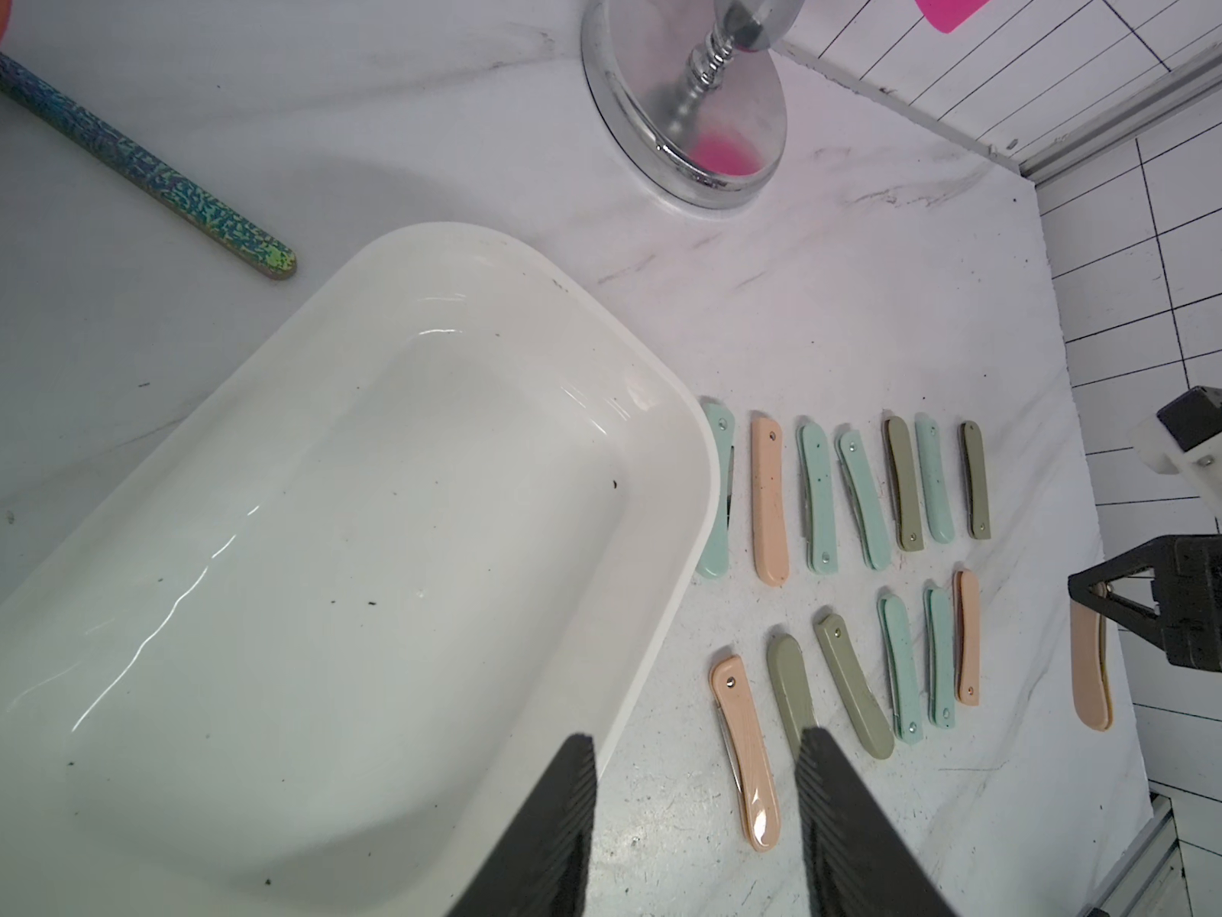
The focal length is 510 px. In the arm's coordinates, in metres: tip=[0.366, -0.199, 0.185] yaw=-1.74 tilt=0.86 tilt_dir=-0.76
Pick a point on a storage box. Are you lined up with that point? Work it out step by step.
Storage box: pixel (435, 231)
Where the gripper would land if it went straight down: (474, 650)
Gap right in the picture ≈ -0.038 m
Gap up in the picture ≈ 0.147 m
Picture right, in the arm's axes = (cos(yaw), sin(yaw)) = (cos(-1.74), sin(-1.74)) = (-0.168, -0.986)
Picture up, in the arm's axes = (-sin(yaw), cos(yaw)) = (0.986, -0.168)
Move = gap right × picture right + gap up × picture up = -0.038 × (-0.168, -0.986) + 0.147 × (0.986, -0.168) = (0.151, 0.013) m
Goal = tip + move = (0.366, -0.199) + (0.151, 0.013) = (0.517, -0.186) m
Length of the move = √(0.151² + 0.013²) = 0.152 m
Lined up (within 0.02 m)? 0.152 ≥ 0.02, so no
